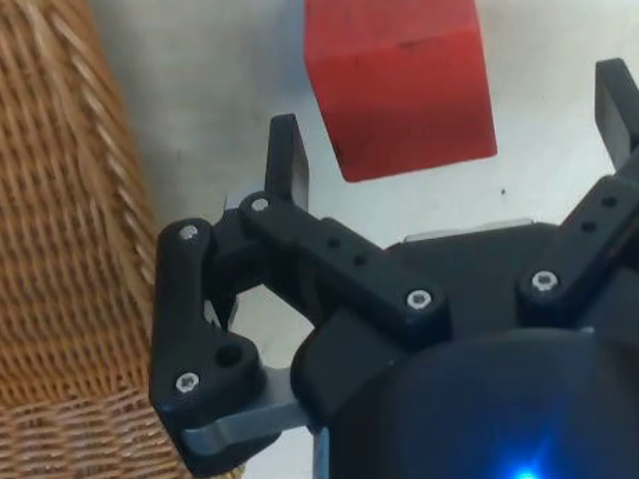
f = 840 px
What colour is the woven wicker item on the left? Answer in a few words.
Light golden brown

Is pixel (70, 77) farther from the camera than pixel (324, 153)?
no

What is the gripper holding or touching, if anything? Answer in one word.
Nothing

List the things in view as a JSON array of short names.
["block", "wicker basket", "robot gripper", "white surface"]

